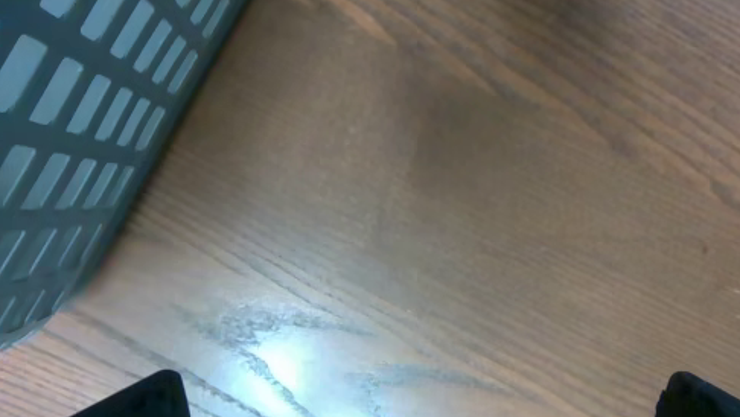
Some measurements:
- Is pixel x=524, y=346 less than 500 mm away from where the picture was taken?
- yes
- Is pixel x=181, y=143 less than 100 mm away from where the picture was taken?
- no
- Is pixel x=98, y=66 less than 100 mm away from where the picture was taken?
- no
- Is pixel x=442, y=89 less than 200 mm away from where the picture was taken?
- no
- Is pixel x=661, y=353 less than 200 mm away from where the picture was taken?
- no
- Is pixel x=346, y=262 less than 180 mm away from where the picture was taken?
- no
